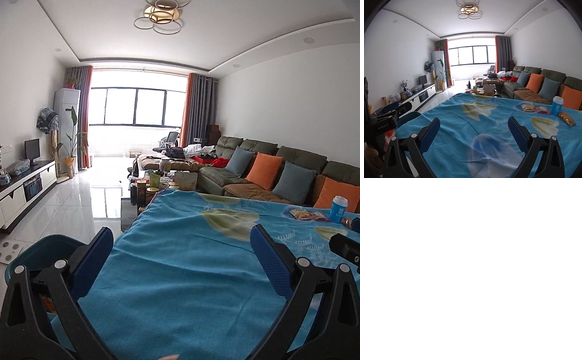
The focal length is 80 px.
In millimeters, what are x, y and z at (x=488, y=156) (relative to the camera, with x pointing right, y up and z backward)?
(33, -138, -148)

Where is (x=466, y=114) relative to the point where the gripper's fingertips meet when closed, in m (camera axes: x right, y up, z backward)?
(-0.028, -0.040, -0.196)

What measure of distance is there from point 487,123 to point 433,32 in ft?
11.386

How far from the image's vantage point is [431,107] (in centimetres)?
198.5

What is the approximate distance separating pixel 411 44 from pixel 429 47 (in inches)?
46.40

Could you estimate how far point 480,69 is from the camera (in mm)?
4814

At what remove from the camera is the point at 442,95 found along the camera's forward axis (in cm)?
281.1

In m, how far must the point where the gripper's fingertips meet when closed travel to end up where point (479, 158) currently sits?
0.104

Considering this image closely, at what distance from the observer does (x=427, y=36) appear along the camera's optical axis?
2.344m

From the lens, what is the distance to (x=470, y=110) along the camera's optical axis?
1.111 feet

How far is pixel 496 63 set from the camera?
346.1cm

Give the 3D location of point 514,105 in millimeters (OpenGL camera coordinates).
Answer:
(192, -50, -361)

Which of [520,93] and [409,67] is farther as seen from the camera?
[409,67]

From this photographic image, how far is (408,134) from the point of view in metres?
0.195

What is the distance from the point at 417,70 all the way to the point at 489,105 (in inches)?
109.93

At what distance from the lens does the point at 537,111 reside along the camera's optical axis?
0.926 feet

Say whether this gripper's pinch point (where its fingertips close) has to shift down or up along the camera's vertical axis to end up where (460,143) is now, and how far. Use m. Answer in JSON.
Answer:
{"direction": "down", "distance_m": 0.088}

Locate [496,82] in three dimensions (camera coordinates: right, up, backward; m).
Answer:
(0.665, 0.359, -2.325)

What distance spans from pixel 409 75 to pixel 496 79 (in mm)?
2727

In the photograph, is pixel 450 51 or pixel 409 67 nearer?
pixel 409 67

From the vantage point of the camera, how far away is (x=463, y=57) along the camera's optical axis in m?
4.531

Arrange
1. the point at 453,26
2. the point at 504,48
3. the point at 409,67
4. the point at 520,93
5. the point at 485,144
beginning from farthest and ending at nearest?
1. the point at 504,48
2. the point at 453,26
3. the point at 409,67
4. the point at 520,93
5. the point at 485,144

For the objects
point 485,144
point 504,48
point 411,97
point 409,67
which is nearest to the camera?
point 485,144

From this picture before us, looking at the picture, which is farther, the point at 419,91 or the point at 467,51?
the point at 467,51

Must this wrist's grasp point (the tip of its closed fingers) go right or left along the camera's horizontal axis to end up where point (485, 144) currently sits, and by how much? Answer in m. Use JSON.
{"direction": "right", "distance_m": 0.029}

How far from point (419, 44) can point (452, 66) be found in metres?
2.706

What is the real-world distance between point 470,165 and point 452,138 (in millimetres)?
96
